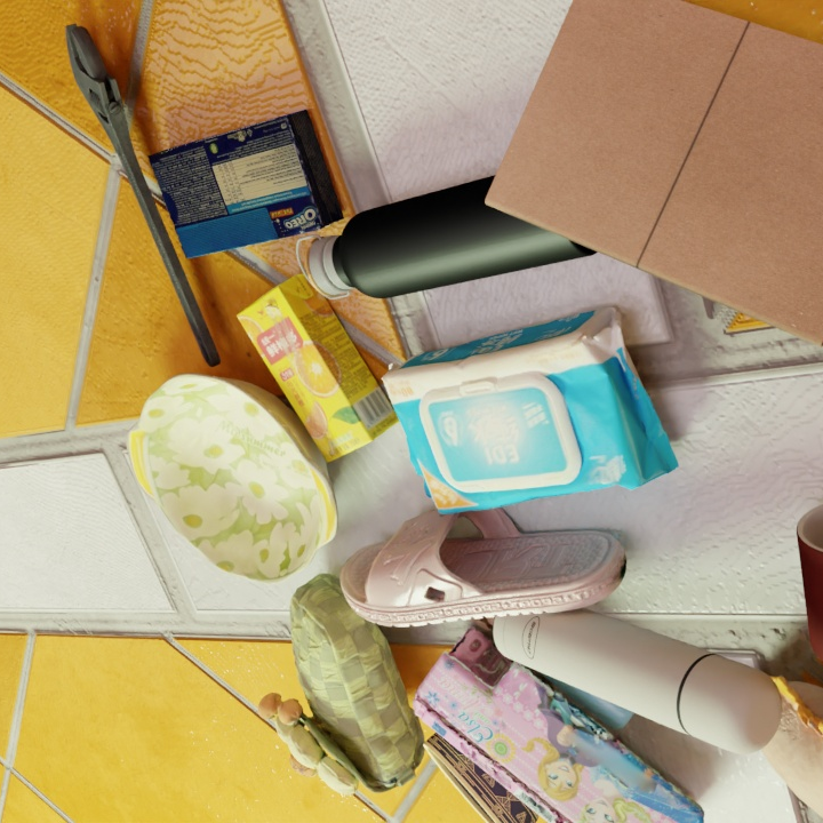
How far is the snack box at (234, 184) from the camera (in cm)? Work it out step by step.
Edges: (168, 211), (326, 164)
True size parallel to the image plane ≈ 12.1 cm
Size in pixels = √((326 − 168)² + (211 − 164)²) = 165 px
Focal length ≈ 1050 px
Distance from the camera = focal length × true size ÷ size in pixels = 1050 × 12.1 ÷ 165 = 77.0 cm
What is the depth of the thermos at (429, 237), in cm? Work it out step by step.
Edges: (317, 288), (566, 237)
True size parallel to the image plane ≈ 16.7 cm
Size in pixels = √((566 − 317)² + (288 − 237)²) = 254 px
Distance from the camera = focal length × true size ÷ size in pixels = 1050 × 16.7 ÷ 254 = 69.0 cm
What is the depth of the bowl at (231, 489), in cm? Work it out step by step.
Edges: (154, 391), (316, 553)
True size parallel to the image plane ≈ 19.1 cm
Size in pixels = √((316 − 154)² + (553 − 391)²) = 229 px
Distance from the camera = focal length × true size ÷ size in pixels = 1050 × 19.1 ÷ 229 = 87.6 cm
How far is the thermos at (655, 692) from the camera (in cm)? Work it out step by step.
Edges: (494, 619), (776, 732)
True size parallel to the image plane ≈ 19.9 cm
Size in pixels = √((776 − 494)² + (732 − 619)²) = 304 px
Distance from the camera = focal length × true size ÷ size in pixels = 1050 × 19.9 ÷ 304 = 68.7 cm
